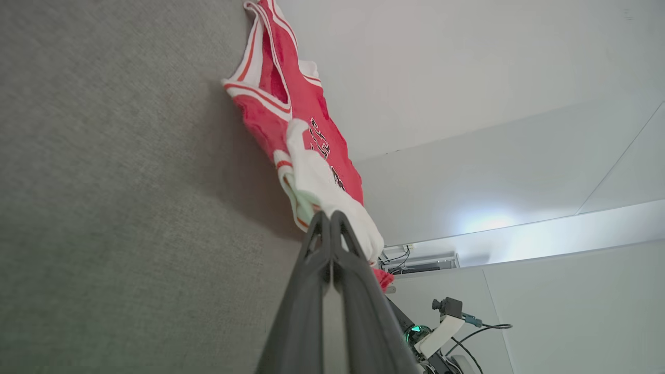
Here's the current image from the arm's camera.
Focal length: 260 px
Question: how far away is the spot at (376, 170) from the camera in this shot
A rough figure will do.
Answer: around 0.91 m

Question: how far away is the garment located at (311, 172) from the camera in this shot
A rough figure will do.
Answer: around 0.15 m

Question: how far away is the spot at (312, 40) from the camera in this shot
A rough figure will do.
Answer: around 0.56 m

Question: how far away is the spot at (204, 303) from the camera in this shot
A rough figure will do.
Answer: around 0.15 m

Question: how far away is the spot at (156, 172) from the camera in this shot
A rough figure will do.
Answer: around 0.13 m

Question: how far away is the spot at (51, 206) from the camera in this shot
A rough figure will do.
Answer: around 0.09 m

